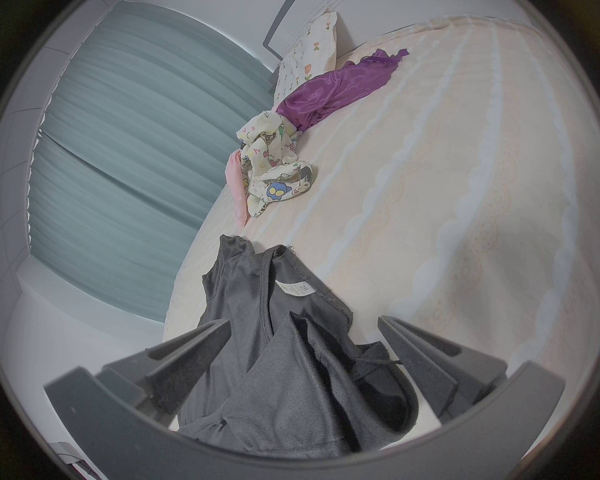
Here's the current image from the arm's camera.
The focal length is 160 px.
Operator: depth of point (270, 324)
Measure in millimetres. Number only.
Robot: 163
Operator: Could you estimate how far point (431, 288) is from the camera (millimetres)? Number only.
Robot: 80
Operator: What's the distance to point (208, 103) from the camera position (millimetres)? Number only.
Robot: 1017
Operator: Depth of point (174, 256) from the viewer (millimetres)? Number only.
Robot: 1524
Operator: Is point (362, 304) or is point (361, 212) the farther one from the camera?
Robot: point (361, 212)
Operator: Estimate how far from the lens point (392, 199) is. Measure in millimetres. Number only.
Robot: 125
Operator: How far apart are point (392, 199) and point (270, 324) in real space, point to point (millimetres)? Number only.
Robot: 173
